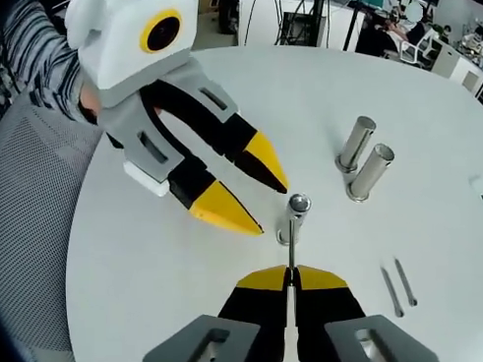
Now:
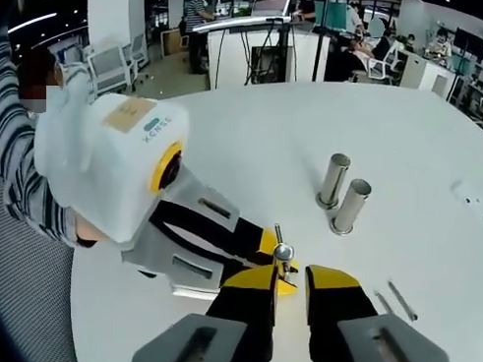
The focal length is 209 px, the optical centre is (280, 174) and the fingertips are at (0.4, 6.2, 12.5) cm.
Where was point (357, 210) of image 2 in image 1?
[376, 177]
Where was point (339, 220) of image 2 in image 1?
[356, 186]
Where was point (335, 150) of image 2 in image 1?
[362, 113]
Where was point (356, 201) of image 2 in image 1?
[376, 168]
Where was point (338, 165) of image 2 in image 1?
[364, 127]
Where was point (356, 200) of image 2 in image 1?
[377, 166]
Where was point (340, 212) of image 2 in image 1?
[358, 177]
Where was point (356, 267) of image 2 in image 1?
[366, 237]
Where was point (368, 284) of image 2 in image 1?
[375, 257]
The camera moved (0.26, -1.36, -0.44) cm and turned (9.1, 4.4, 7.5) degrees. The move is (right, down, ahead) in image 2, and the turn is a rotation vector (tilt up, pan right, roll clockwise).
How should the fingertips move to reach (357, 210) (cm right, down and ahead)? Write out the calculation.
In image 1: (376, 177)
Lens distortion: too large to triangulate
Estimated depth ≈ 17.9 cm
Right of the camera ≈ 7.0 cm
Down from the camera ≈ 3.2 cm
Offset = (right, down, depth) - fingertips = (7.0, 3.2, 17.9) - (0.4, 6.2, 12.5) = (6.6, -3.0, 5.4) cm
Would the fingertips close on that exact spot? no
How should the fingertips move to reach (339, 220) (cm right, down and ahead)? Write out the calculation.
In image 1: (356, 186)
Lens distortion: too large to triangulate
Estimated depth ≈ 19.8 cm
Right of the camera ≈ 5.9 cm
Down from the camera ≈ 4.6 cm
Offset = (right, down, depth) - fingertips = (5.9, 4.6, 19.8) - (0.4, 6.2, 12.5) = (5.5, -1.6, 7.3) cm
Would the fingertips close on that exact spot? no
